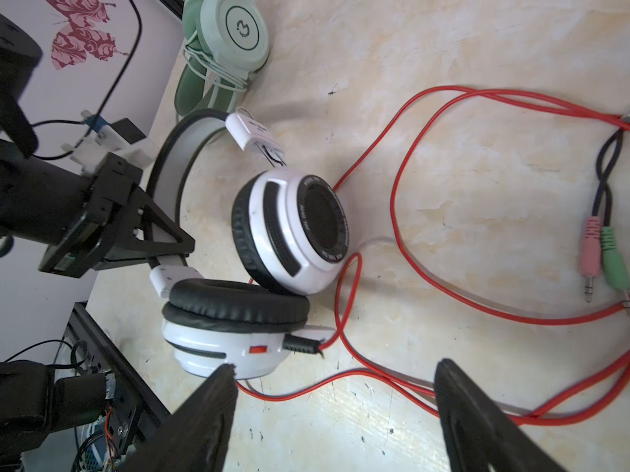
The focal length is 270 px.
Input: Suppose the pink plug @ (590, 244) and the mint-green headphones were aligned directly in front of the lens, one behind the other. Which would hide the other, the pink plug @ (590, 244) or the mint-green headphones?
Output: the pink plug
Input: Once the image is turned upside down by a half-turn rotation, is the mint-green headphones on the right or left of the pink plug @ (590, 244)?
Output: right
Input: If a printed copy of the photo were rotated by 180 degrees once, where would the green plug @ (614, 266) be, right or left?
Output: left
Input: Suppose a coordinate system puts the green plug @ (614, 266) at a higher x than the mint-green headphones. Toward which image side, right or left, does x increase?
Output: right
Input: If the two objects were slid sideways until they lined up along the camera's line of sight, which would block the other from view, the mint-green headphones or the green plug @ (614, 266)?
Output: the green plug
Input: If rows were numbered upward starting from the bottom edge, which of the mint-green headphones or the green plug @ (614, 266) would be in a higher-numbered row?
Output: the mint-green headphones
